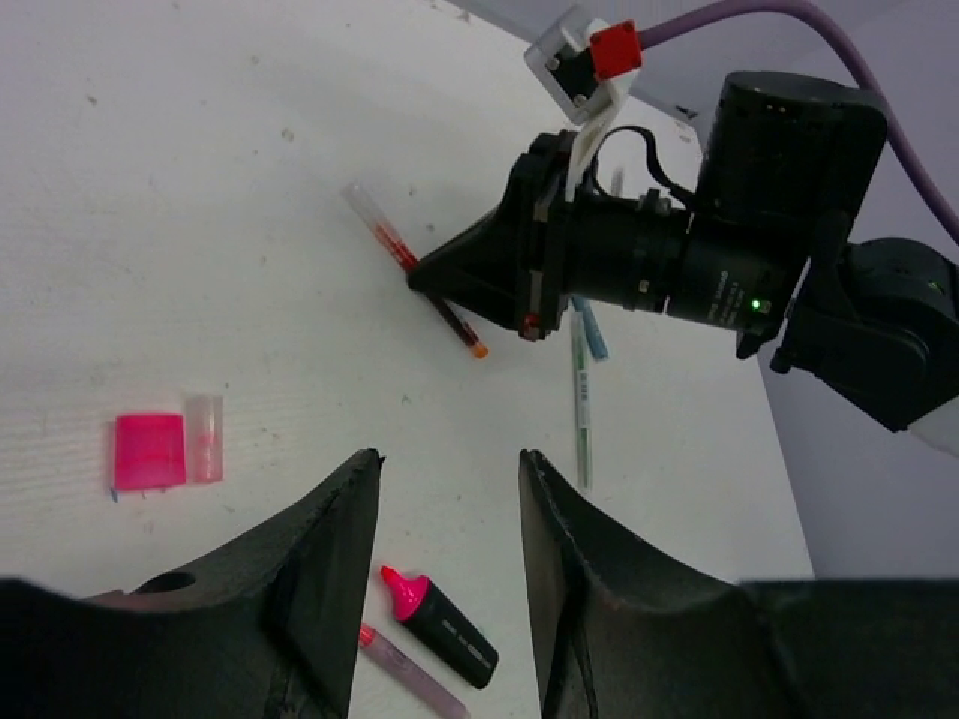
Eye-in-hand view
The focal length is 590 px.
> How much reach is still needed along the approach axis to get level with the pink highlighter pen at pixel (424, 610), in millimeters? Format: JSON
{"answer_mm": 28}
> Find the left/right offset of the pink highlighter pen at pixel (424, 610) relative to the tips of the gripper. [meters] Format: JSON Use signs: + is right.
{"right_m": -0.026}
